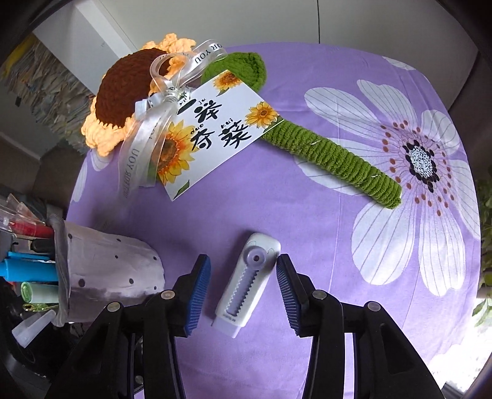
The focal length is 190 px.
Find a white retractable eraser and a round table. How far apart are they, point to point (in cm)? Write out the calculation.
White retractable eraser: at (246, 285), depth ~ 12.0 cm
Round table: at (338, 230), depth ~ 12.8 cm
Gap in the image plane ~ 7.7 cm
Depth gap = 12.8 - 12.0 = 0.8 cm
Straight-line distance = sqrt(gap in the image plane**2 + depth gap**2) = sqrt(7.7**2 + 0.8**2) = 7.7 cm
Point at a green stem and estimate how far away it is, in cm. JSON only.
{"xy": [338, 156], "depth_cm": 12.0}
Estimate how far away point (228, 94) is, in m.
0.14
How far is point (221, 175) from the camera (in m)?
0.16
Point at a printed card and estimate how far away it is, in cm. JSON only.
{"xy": [215, 129], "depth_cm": 14.3}
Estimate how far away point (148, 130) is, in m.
0.13
